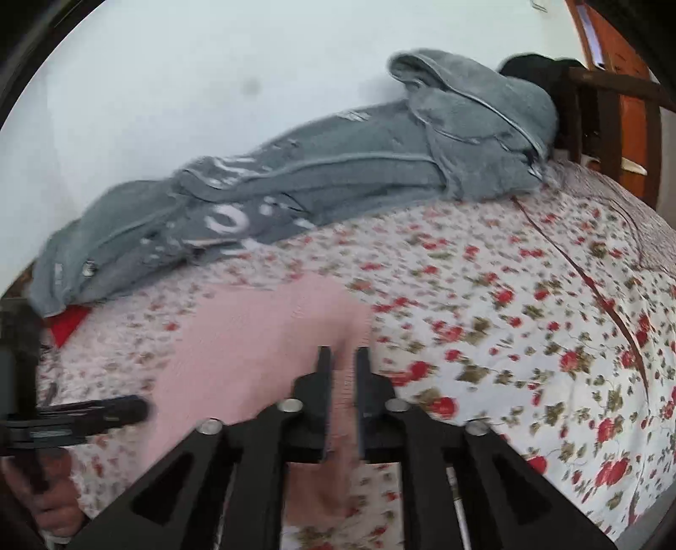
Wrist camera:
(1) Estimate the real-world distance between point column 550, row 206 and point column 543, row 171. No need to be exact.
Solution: about 4 inches
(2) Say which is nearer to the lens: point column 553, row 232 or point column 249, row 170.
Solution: point column 553, row 232
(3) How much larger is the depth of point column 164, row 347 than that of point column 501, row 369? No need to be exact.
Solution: about 7 inches
